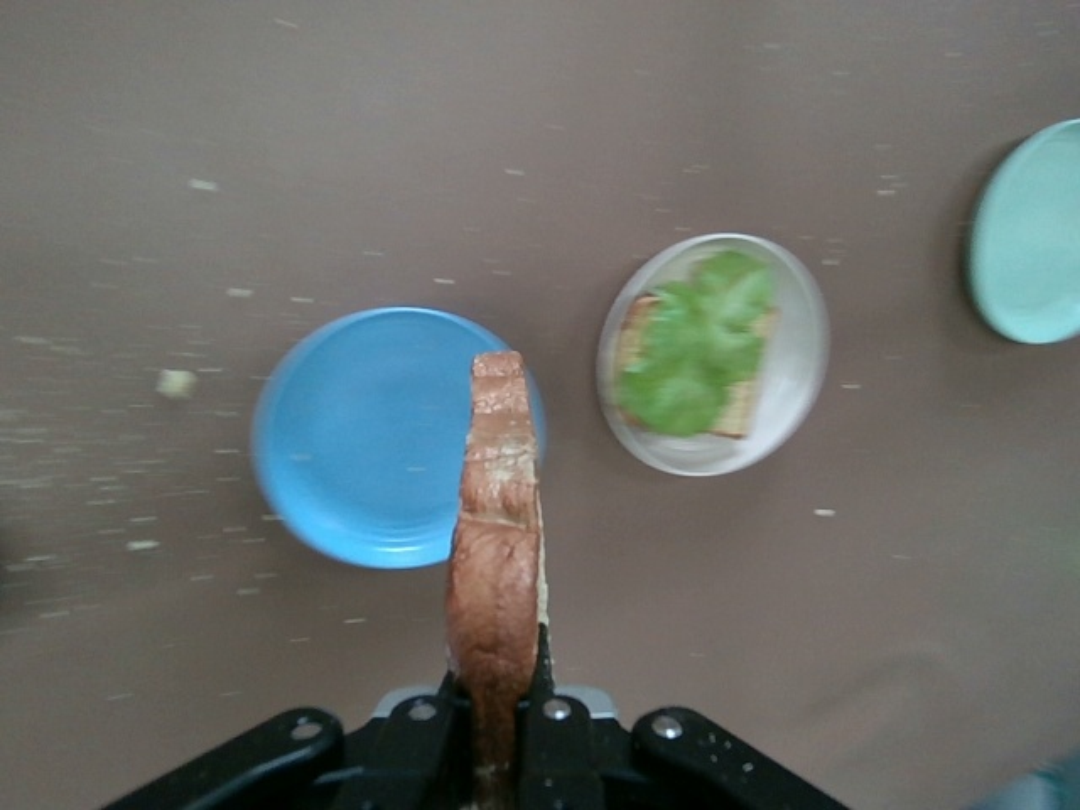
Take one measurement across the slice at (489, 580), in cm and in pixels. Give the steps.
True span ≈ 2.0 cm
Edge pixels: (448, 580), (544, 580)
Apparent span = 544 − 448 = 96 px
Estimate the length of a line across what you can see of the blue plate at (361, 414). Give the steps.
True span ≈ 18.9 cm
Edge pixels: (331, 555), (401, 307)
Apparent span = √((401 − 331)² + (555 − 307)²) = 258 px
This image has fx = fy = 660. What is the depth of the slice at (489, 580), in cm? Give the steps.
Depth = focal length × true span ÷ apparent span = 660 × 2.0 ÷ 96 = 13.8 cm
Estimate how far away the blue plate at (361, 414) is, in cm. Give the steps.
Depth = focal length × true span ÷ apparent span = 660 × 18.9 ÷ 258 = 48.3 cm
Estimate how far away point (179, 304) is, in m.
0.428
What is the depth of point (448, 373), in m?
0.481
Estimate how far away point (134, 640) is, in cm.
47.8
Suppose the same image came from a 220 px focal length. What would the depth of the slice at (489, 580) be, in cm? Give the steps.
Depth = focal length × true span ÷ apparent span = 220 × 2.0 ÷ 96 = 4.6 cm
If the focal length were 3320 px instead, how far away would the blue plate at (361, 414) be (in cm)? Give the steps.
Depth = focal length × true span ÷ apparent span = 3320 × 18.9 ÷ 258 = 243.2 cm
